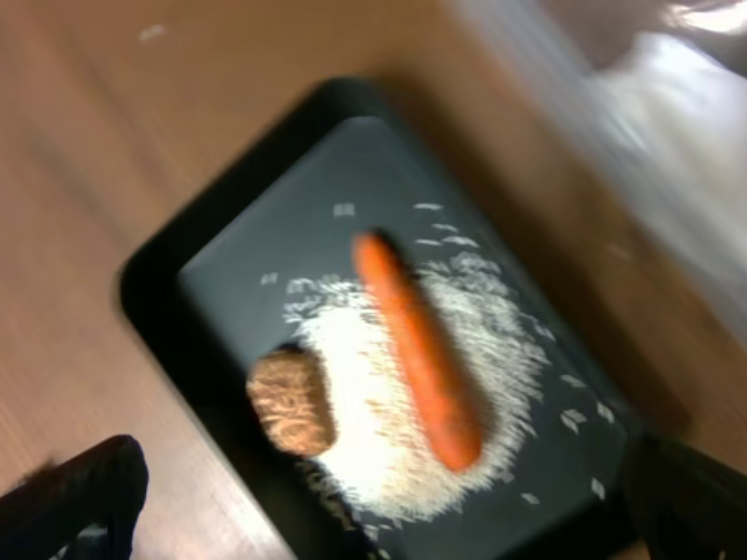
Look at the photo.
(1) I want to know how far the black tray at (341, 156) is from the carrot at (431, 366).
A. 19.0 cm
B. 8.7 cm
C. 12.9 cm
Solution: C
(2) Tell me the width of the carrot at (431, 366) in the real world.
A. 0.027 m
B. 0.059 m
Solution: A
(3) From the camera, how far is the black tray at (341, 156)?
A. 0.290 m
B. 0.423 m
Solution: A
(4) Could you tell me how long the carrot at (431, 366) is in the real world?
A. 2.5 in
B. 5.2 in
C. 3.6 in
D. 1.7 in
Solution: B
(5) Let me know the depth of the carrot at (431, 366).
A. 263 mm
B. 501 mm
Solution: A
